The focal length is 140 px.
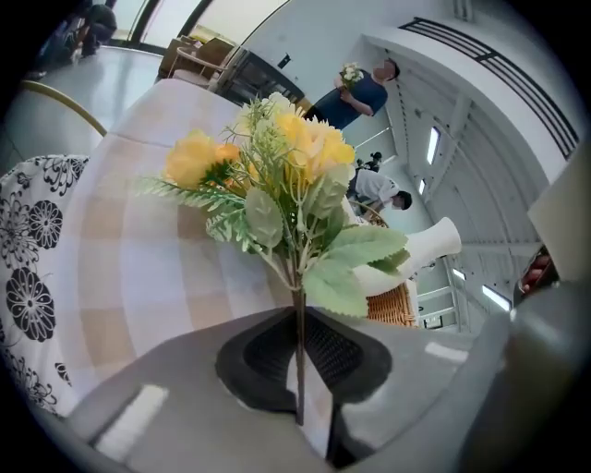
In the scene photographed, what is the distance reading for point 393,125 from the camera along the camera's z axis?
289.2 cm

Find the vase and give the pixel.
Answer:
[425, 248]

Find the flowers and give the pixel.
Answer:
(286, 175)

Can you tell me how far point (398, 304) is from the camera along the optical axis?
21.9cm

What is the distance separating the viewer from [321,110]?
1.118 metres

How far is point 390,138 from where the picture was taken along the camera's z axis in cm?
344.0

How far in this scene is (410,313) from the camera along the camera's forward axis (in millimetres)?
195

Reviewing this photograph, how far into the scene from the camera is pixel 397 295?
22.8cm

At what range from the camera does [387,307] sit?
23.5 cm
